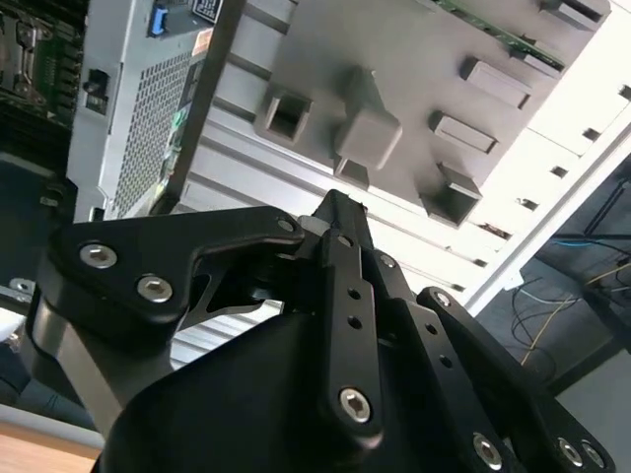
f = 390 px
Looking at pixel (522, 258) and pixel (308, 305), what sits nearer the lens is pixel (308, 305).
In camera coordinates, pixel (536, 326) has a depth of 156.1 cm.
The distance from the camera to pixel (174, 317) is 7.1 cm.
